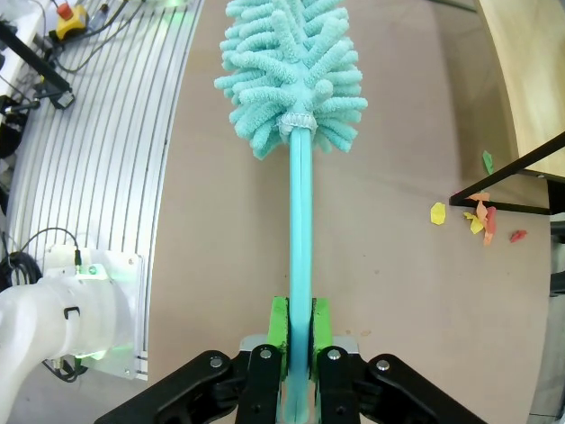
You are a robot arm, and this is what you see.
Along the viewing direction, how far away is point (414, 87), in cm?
40.5 cm
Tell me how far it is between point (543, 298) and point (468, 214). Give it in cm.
16.4 cm
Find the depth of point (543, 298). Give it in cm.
32.5 cm
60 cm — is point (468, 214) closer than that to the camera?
yes
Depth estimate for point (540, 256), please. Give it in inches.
13.2 in
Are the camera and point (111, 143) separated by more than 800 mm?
no
